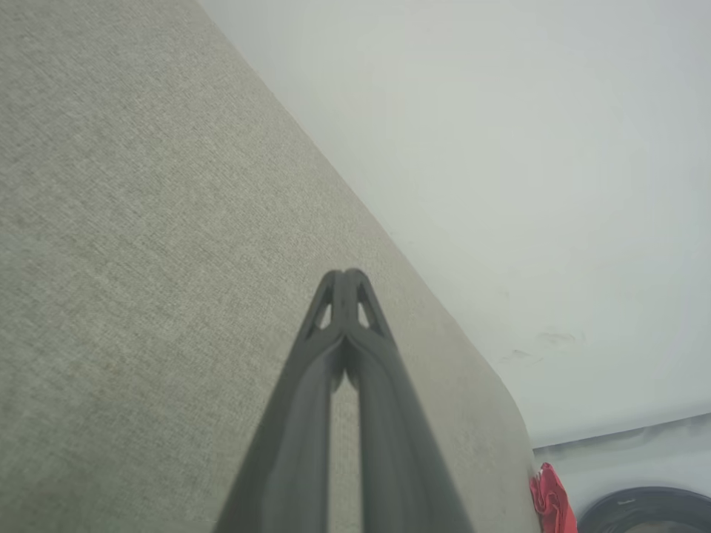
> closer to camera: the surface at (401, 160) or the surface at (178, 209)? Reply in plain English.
Pretty sure it's the surface at (178, 209).
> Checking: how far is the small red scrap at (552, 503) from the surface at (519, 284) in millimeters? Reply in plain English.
The distance is about 396 mm.
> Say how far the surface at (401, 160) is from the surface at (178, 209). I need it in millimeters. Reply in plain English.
472 mm
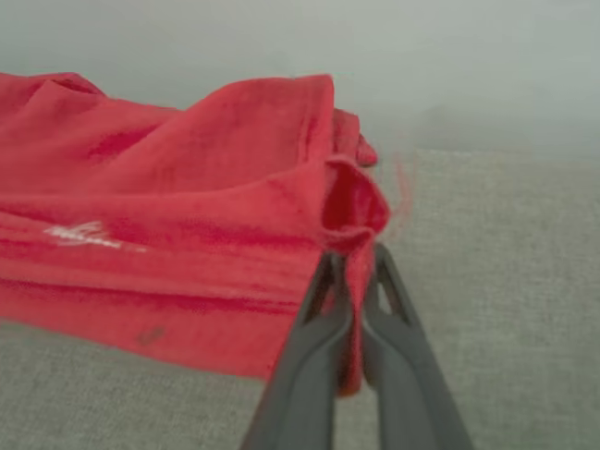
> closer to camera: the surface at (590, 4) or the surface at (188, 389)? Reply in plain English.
Pretty sure it's the surface at (188, 389).
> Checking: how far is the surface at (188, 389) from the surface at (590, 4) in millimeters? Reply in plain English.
The distance is about 318 mm.
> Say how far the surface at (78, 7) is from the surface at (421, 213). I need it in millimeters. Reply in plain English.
306 mm
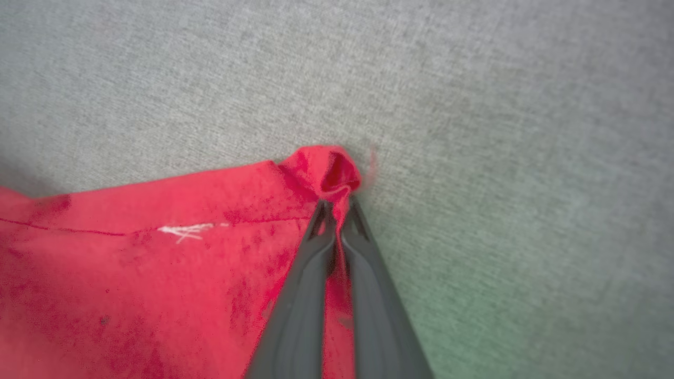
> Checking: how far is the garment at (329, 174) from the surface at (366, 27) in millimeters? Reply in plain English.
The distance is about 55 mm.
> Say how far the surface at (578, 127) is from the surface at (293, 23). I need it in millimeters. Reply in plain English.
107 mm
